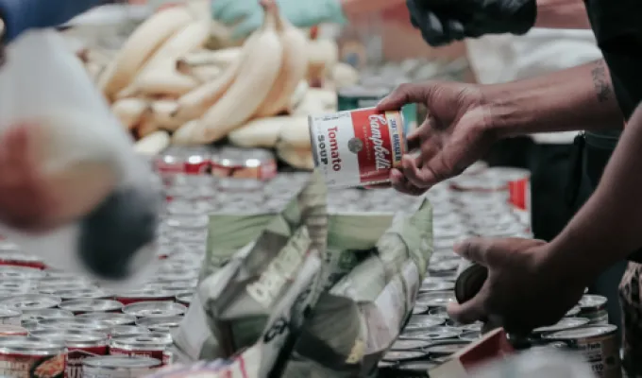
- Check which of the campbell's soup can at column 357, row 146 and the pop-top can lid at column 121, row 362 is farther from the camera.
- the campbell's soup can
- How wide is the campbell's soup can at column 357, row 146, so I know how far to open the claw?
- 7.8 cm
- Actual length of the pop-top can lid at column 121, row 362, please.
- 6.8 cm
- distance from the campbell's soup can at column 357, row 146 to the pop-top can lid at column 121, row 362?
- 37.0 cm
